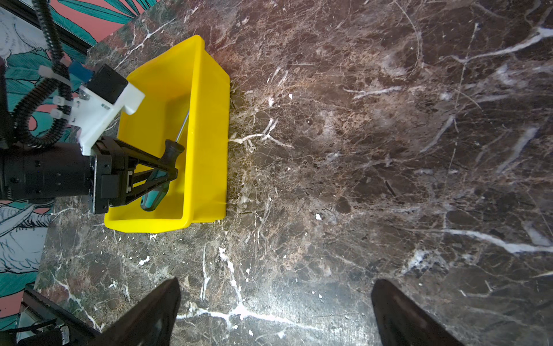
Aiming the end effector at the bin at [206, 135] requires, in the camera image, a move up.
Relative to the jaws, the side-to-side position of the bin at [206, 135] is 9.0 cm left.
The distance from the fingertips to the screwdriver at [172, 151] is 26.1 cm.
The approach-axis offset between the TCP and the bin at [206, 135] is 18.7 cm.
